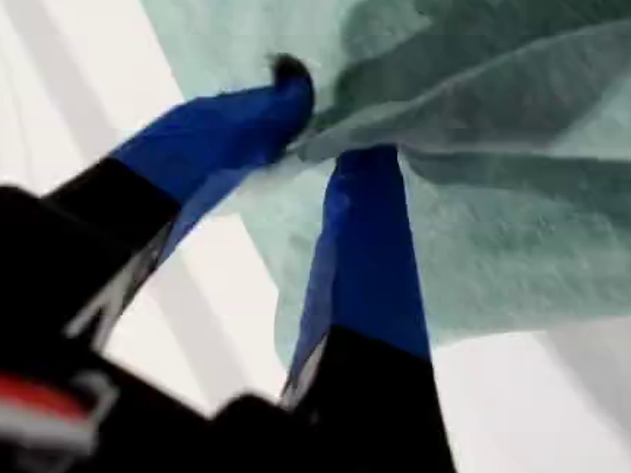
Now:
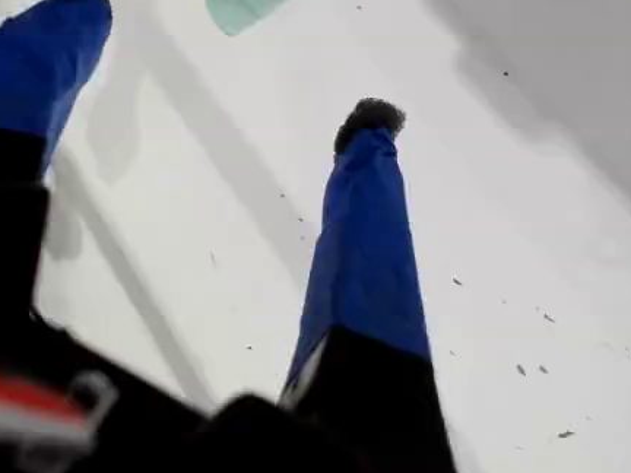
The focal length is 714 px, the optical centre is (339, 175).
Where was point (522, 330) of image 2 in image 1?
out of view
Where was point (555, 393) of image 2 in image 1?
out of view
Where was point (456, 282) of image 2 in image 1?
out of view
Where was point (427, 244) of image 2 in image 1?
out of view
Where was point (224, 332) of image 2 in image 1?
out of view
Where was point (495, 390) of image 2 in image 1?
out of view
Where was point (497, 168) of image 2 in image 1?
out of view
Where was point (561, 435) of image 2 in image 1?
out of view
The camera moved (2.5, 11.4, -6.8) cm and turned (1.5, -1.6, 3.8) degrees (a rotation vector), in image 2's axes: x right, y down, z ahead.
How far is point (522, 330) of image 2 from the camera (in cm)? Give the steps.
Same point in image 1: out of view, so can't triangulate
Depth by eye ≈ 26.0 cm
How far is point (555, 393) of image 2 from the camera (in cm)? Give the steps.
Same point in image 1: out of view, so can't triangulate
Depth by eye ≈ 26.0 cm
